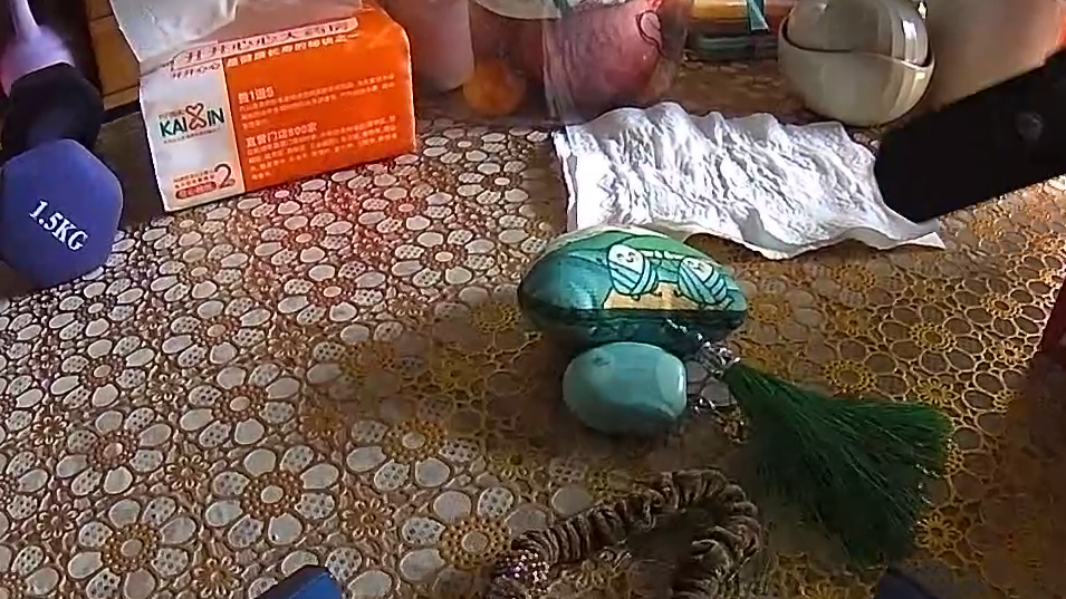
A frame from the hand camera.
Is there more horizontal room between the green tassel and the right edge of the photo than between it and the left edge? No.
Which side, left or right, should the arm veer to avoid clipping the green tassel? Left.
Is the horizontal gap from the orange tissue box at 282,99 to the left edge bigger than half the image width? No.
